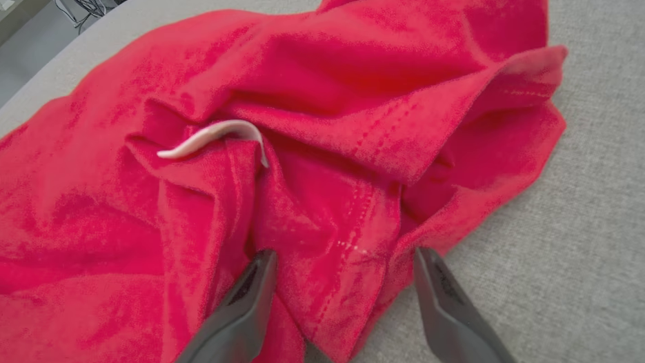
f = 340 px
Q: Please give distance of the red garment at (313, 125) from point (577, 268). Tell me briefly.
A: roughly 3.6 inches
Q: Check whether the distance from the camera to the red garment at (313, 125) exceeds 3 inches. Return a boolean.
A: true
Q: Estimate the distance from the camera to point (314, 154). Answer in a sentence.
A: Its depth is about 4.5 inches.
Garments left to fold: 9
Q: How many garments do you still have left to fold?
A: I have 9 garments left to fold.
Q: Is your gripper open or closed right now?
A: It is open.
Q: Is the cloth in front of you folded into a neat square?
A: No, it is lying in a crumpled heap.
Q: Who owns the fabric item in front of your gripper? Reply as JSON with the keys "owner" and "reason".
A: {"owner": null, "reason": "The photo can't show who owns it."}
